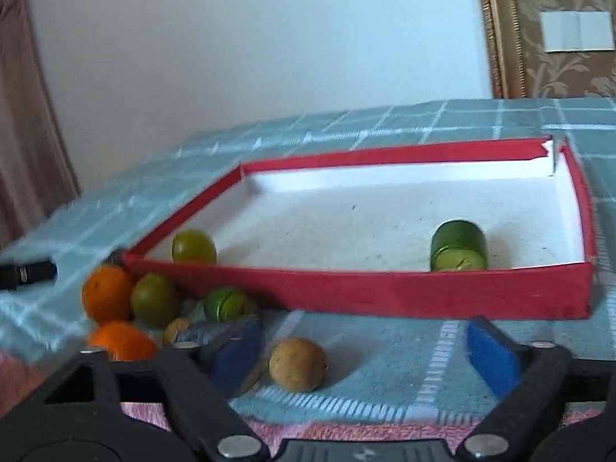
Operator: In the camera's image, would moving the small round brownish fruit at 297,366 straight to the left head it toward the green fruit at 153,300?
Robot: yes
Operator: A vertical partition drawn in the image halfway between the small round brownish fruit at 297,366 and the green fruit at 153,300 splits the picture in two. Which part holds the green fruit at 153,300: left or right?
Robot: left
